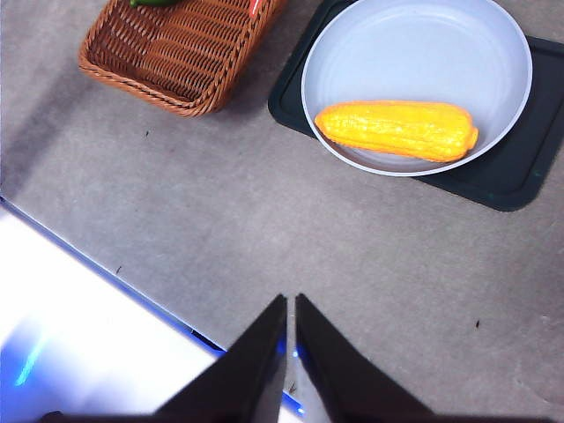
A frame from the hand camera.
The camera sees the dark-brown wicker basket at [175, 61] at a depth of 469 mm.
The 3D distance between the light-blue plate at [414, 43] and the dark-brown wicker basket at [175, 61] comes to 268 mm.
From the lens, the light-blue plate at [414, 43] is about 396 mm away.
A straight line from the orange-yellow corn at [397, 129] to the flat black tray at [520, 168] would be 112 mm long.
